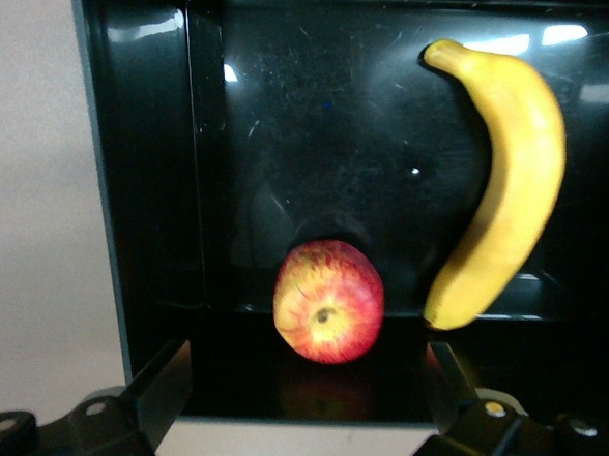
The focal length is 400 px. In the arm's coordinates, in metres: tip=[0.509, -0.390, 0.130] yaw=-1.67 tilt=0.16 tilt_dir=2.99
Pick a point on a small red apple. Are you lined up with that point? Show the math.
Small red apple: pixel (328, 287)
Spot straight below the gripper: (316, 291)
Offset right in the picture ≈ 0.008 m
Offset up in the picture ≈ 0.001 m
Picture right, in the arm's axes = (cos(yaw), sin(yaw)) = (cos(-1.67), sin(-1.67)) = (-0.099, -0.995)
Picture up, in the arm's axes = (-sin(yaw), cos(yaw)) = (0.995, -0.099)
Move = offset right * picture right + offset up * picture up = 0.008 * (-0.099, -0.995) + 0.001 * (0.995, -0.099) = (0.000, -0.008) m
Goal = tip + move = (0.509, -0.390) + (0.000, -0.008) = (0.509, -0.398) m
Length of the move = sqrt(0.000^2 + (-0.008)^2) = 0.008 m
Lined up (within 0.02 m)? 0.008 < 0.02, so yes
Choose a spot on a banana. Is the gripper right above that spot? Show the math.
Banana: pixel (513, 98)
Spot straight below the gripper: (316, 291)
Offset right in the picture ≈ 0.114 m
Offset up in the picture ≈ 0.104 m
Picture right, in the arm's axes = (cos(yaw), sin(yaw)) = (cos(-1.67), sin(-1.67)) = (-0.099, -0.995)
Picture up, in the arm's axes = (-sin(yaw), cos(yaw)) = (0.995, -0.099)
Move = offset right * picture right + offset up * picture up = 0.114 * (-0.099, -0.995) + 0.104 * (0.995, -0.099) = (0.092, -0.124) m
Goal = tip + move = (0.509, -0.390) + (0.092, -0.124) = (0.601, -0.514) m
Length of the move = sqrt(0.092^2 + (-0.124)^2) = 0.154 m
Lined up (within 0.02 m)? 0.154 >= 0.02, so no
